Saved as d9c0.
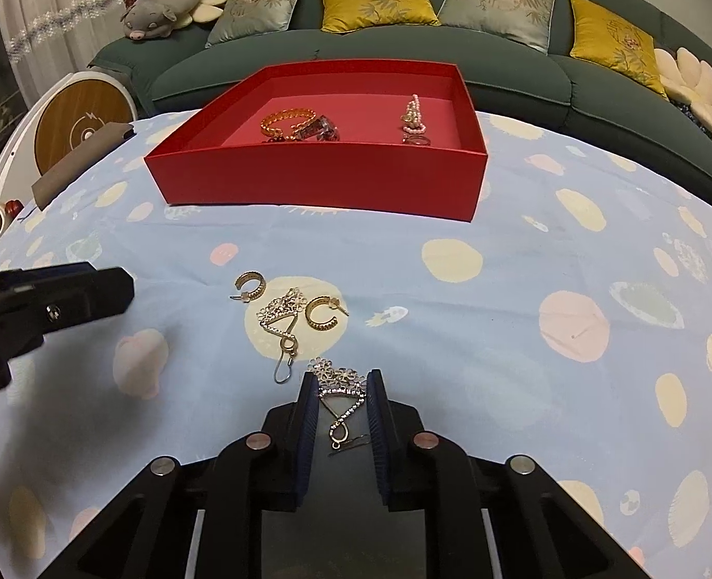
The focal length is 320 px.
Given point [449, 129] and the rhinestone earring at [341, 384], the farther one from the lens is point [449, 129].
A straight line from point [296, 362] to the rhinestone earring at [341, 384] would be 0.024 metres long.
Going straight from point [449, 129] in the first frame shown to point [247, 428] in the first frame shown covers 0.295 metres.
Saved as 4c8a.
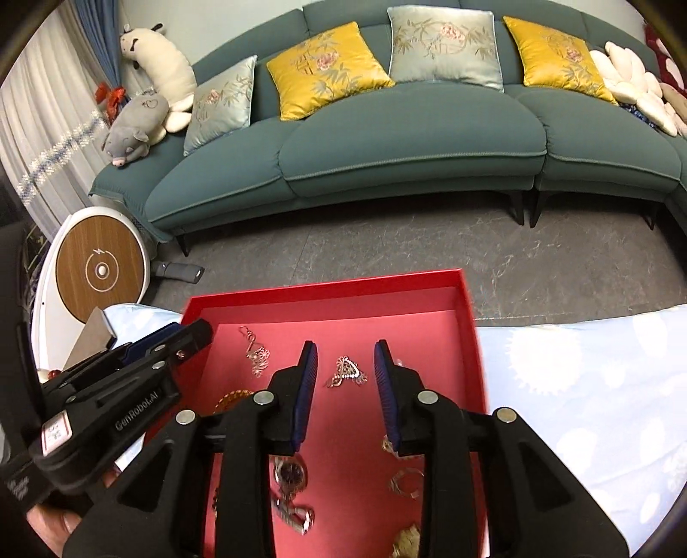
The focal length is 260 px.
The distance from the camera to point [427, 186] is 0.625 metres.
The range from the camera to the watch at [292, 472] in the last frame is 0.140 metres.
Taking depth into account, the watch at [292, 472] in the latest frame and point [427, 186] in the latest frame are 0.655 metres apart.
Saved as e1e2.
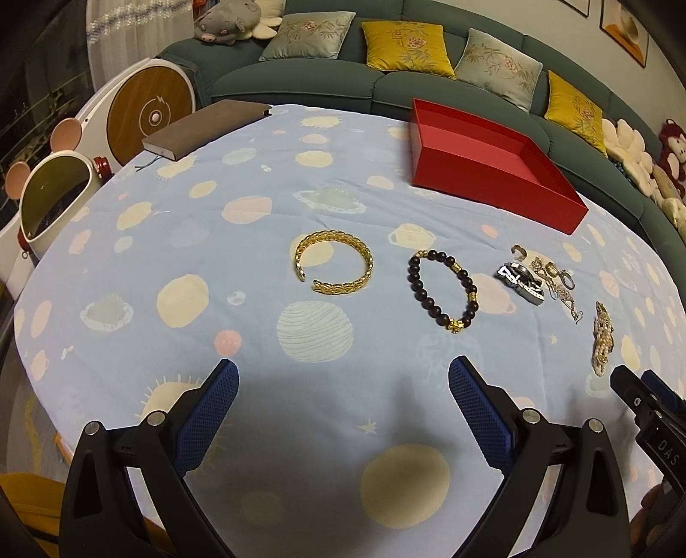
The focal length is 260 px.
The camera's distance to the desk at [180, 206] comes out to 0.232 metres.
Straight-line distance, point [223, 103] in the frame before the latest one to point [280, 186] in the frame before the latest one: 0.591 metres.
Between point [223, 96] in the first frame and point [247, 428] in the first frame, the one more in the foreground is point [247, 428] in the first frame.
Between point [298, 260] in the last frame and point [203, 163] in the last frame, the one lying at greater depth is point [203, 163] in the last frame.
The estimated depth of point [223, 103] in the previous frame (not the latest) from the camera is 0.835 metres.
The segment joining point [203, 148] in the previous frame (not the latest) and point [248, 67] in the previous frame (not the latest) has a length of 0.417 metres.
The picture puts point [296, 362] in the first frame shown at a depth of 0.141 metres.
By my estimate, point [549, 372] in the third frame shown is 0.153 metres from the camera.
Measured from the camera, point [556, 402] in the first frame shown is 0.118 metres away.
